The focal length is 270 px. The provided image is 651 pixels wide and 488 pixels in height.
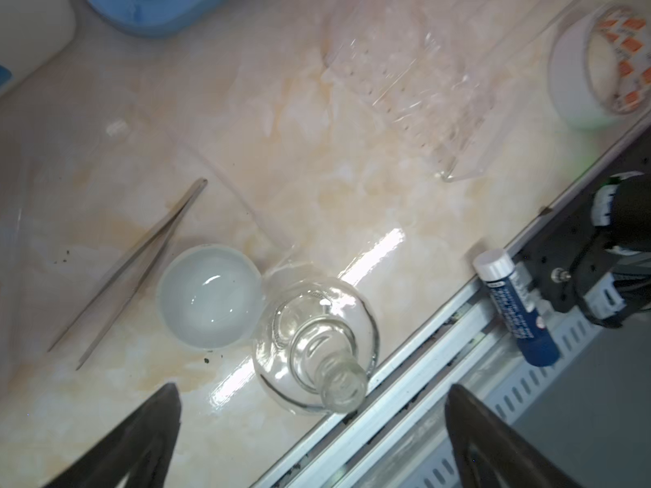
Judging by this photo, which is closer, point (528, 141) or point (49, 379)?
point (49, 379)

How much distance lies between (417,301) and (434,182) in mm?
92

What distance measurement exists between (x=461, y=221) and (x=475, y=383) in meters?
0.134

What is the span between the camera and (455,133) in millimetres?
230

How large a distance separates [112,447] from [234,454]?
0.169 metres

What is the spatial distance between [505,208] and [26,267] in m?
0.358

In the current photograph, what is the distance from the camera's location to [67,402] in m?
0.170

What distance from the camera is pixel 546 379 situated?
268 millimetres

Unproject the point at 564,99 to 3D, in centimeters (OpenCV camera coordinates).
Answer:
(20.5, -11.6, 24.6)

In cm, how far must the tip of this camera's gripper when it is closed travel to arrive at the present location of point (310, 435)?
15.1

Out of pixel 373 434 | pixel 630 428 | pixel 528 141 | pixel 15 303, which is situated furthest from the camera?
pixel 630 428

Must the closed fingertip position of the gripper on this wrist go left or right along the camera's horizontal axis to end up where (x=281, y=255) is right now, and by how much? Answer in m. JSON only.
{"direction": "left", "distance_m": 0.027}

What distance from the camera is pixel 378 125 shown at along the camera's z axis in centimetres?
21.3

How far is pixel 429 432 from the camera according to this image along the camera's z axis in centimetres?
24.0

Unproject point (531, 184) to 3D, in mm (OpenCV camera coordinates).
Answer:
(182, -50, 253)

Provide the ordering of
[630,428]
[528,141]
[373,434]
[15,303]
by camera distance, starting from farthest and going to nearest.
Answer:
1. [630,428]
2. [528,141]
3. [373,434]
4. [15,303]

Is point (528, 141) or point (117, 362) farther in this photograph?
point (528, 141)

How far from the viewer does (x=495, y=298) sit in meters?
0.234

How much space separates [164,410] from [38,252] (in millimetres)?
158

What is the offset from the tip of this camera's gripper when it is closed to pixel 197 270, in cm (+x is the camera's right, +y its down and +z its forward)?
(-7.5, -3.5, 7.6)

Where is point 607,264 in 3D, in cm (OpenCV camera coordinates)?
(26.1, 1.8, 26.9)

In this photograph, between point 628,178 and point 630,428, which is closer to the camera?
point 628,178

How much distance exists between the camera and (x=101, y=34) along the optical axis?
162 mm

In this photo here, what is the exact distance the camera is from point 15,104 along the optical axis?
15.2 centimetres

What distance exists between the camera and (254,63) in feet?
0.613

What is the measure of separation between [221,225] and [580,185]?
320 mm

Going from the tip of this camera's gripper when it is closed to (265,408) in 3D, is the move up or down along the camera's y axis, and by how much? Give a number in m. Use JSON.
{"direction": "down", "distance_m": 0.066}
